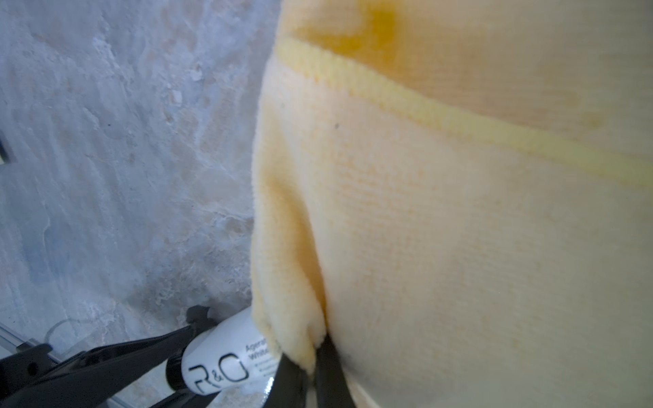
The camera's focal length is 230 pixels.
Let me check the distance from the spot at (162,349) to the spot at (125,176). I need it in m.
The distance separating the spot at (162,349) and the spot at (125,176) is roughly 0.100 m.
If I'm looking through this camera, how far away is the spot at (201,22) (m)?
Relative to the camera, the spot at (201,22) sits at a depth of 0.097 m.
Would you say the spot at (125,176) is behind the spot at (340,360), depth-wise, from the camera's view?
yep
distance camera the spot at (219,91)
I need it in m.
The spot at (219,91) lies at roughly 0.103 m from the camera.
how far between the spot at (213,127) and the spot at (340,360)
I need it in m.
The spot at (213,127) and the spot at (340,360) are 0.108 m apart.
